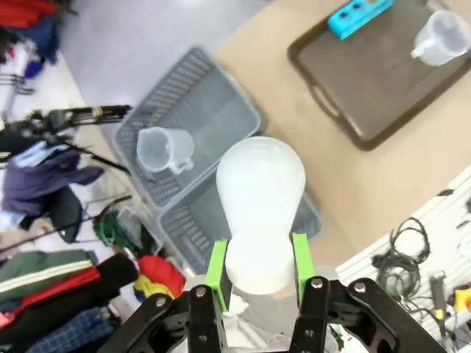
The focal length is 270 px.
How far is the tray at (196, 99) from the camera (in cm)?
63.4
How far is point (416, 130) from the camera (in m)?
0.490
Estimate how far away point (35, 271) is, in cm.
91.6
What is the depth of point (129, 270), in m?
1.528
